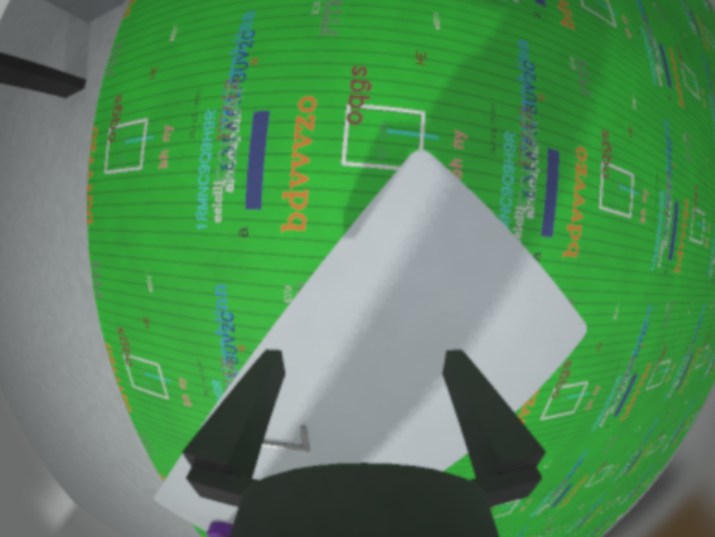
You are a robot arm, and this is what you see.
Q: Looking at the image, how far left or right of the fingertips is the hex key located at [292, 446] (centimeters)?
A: Left: 5.9 cm.
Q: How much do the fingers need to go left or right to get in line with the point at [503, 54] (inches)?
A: Right: 3.7 in.
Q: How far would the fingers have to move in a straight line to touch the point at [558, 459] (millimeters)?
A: ~309 mm.
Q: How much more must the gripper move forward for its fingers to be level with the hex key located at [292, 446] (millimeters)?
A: ~47 mm.
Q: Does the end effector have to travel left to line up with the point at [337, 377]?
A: Yes.
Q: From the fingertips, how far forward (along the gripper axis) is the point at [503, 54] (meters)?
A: ~0.077 m.
